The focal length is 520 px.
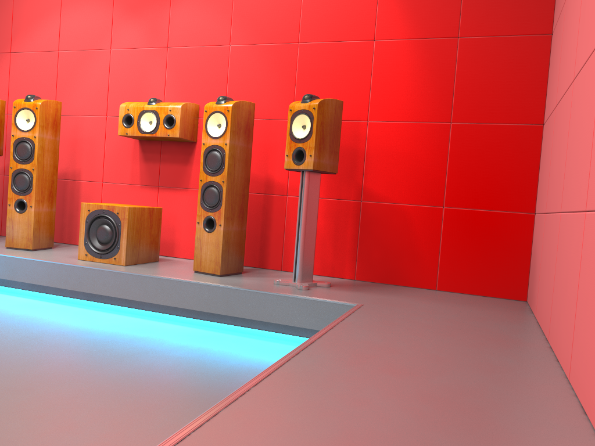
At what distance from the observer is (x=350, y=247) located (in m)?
3.26

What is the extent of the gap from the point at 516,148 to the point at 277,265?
1.63 m

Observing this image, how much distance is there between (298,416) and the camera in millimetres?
1122

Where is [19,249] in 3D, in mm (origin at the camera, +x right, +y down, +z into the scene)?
(-1876, 178, 3477)

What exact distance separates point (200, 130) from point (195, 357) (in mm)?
1848

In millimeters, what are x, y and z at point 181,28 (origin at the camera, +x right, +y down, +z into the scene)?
(-822, -1383, 3656)

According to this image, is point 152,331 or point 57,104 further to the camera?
point 57,104

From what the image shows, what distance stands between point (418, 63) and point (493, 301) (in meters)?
1.46

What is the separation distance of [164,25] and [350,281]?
7.42 ft

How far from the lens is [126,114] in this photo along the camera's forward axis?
11.6 ft

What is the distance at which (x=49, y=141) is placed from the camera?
3536mm

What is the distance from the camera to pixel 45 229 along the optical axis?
3575 millimetres

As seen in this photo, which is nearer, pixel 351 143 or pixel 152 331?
pixel 152 331

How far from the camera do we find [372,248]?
10.5 ft

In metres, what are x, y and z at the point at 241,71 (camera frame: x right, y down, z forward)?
(-0.38, -1.03, 3.50)

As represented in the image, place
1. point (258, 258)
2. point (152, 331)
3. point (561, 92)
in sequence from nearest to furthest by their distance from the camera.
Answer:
point (561, 92) < point (152, 331) < point (258, 258)

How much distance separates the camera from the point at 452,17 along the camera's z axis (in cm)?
304

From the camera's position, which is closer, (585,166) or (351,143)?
(585,166)

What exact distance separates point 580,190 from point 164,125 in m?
2.60

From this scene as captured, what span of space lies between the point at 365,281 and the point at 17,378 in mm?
1988

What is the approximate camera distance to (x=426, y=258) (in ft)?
10.2

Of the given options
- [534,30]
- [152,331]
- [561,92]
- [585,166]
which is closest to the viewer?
[585,166]

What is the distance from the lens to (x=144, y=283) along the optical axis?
9.34ft
